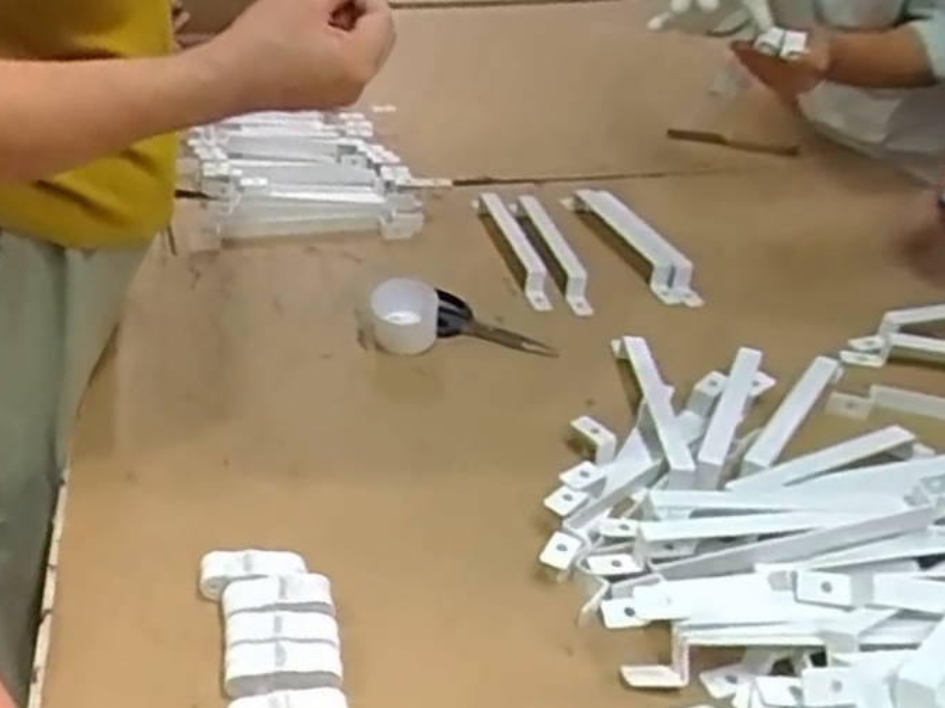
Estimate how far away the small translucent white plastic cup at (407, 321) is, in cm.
95.7
